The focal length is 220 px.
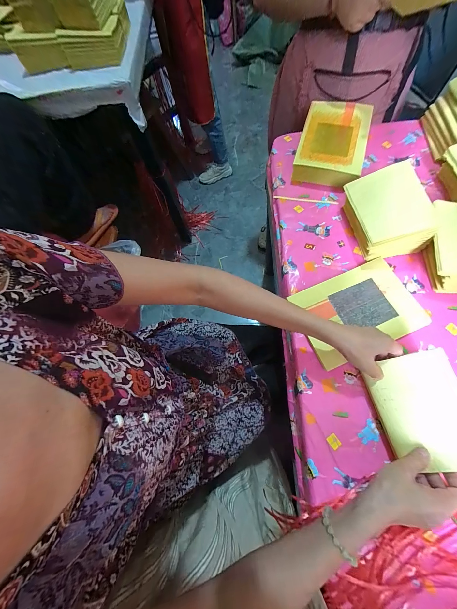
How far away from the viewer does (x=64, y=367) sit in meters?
0.194

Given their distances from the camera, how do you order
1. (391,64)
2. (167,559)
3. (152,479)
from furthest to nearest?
(391,64) → (167,559) → (152,479)

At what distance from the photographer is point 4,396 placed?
0.480ft

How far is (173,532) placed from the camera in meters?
0.417

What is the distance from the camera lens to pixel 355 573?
1.006ft

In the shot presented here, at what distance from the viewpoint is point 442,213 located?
430 millimetres

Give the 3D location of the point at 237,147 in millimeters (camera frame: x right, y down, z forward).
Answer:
(69, -1202, 1691)

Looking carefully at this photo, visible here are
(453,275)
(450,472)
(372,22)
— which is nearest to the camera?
(450,472)

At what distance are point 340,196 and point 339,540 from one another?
0.631 meters

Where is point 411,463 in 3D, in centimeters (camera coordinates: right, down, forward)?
(25.4, 22.2, 30.7)

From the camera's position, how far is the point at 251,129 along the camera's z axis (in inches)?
67.47

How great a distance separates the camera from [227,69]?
192.0 centimetres

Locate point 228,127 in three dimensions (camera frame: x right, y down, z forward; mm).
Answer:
(1, -1387, 1731)

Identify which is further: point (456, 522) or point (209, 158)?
point (209, 158)

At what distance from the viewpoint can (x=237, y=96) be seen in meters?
1.862

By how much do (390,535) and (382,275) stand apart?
0.433 metres

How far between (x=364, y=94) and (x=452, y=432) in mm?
797

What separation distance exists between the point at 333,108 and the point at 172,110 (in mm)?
1539

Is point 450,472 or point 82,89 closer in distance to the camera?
point 450,472

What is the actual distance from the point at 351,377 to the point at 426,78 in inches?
51.12

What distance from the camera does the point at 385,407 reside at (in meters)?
0.363

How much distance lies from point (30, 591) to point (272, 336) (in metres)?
0.615

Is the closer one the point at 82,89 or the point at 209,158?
the point at 82,89
